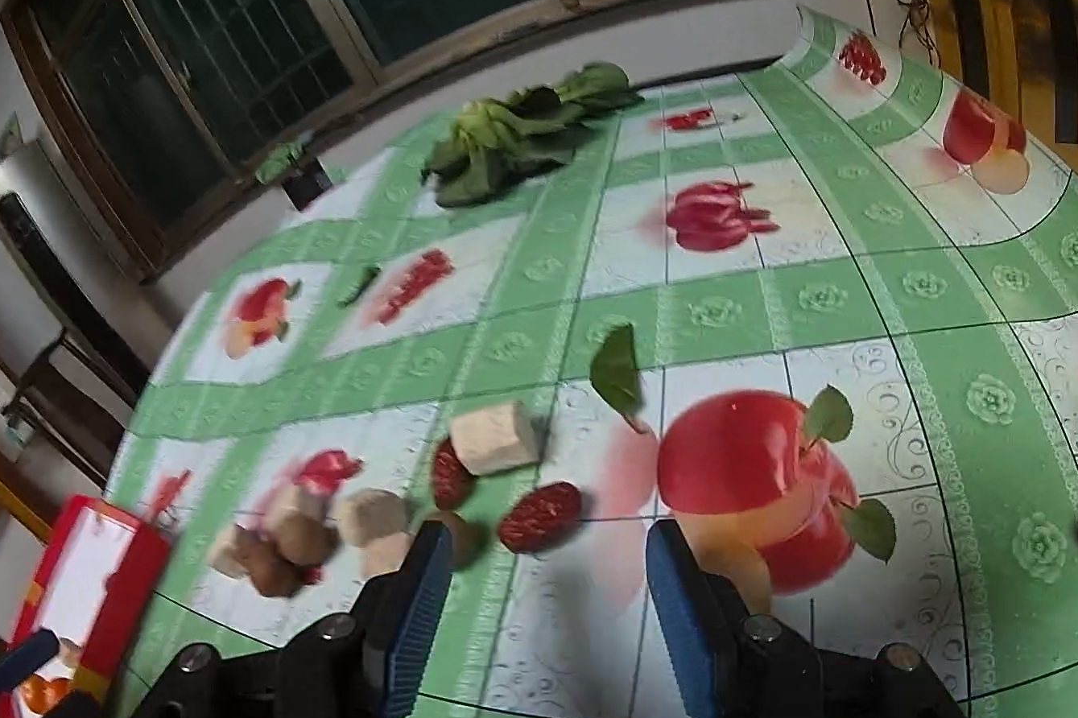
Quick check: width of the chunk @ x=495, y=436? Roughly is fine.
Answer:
3 centimeters.
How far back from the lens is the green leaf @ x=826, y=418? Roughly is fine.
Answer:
15 centimeters.
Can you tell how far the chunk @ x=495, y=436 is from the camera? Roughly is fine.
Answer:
18 centimeters.
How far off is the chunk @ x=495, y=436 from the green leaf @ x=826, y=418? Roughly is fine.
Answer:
12 centimeters.
